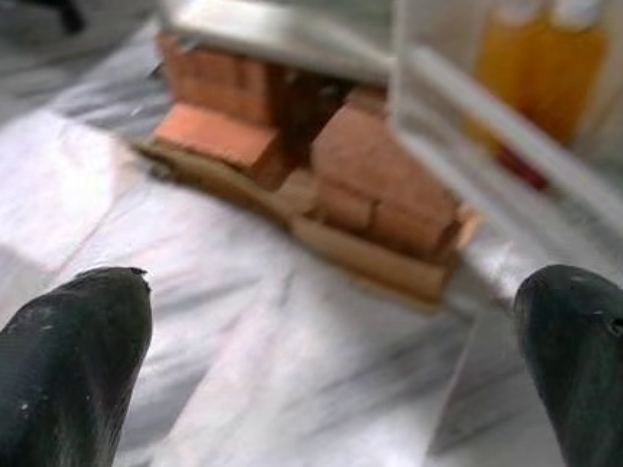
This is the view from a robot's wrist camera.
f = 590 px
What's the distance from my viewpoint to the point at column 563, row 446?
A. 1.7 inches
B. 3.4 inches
B
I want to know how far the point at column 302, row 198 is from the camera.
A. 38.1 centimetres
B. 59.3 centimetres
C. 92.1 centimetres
C
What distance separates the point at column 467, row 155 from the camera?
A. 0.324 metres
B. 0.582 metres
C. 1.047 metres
B
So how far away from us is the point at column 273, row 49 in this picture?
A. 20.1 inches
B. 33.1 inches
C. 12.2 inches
B
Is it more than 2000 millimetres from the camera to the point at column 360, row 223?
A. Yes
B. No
B
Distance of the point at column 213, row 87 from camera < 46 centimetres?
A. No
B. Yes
A
